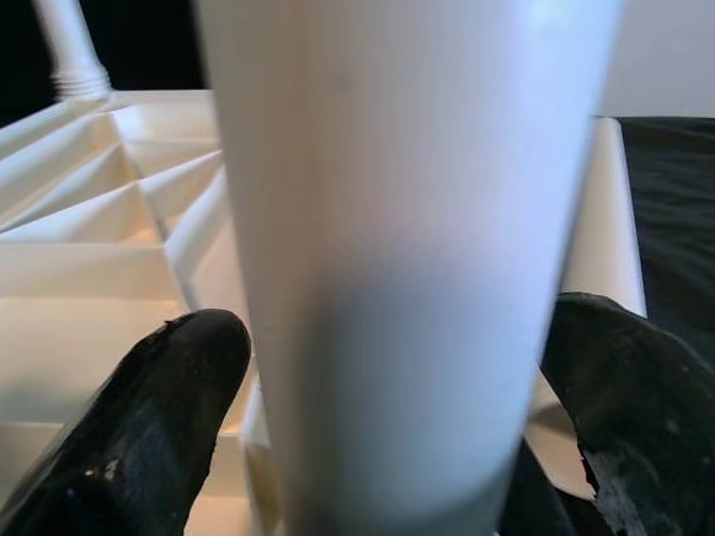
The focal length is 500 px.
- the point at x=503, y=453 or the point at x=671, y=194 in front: The point at x=503, y=453
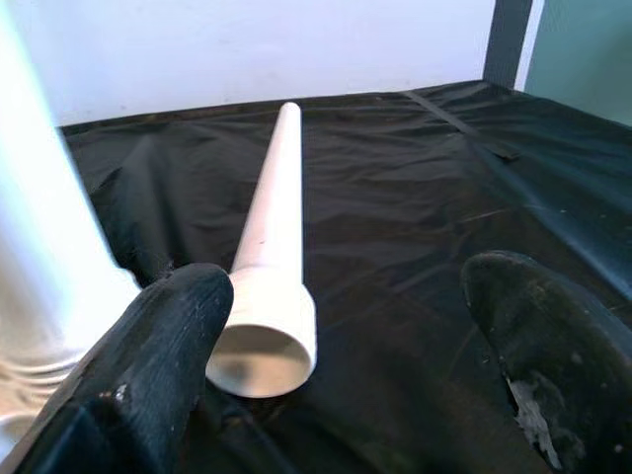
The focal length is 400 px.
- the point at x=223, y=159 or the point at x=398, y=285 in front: The point at x=398, y=285
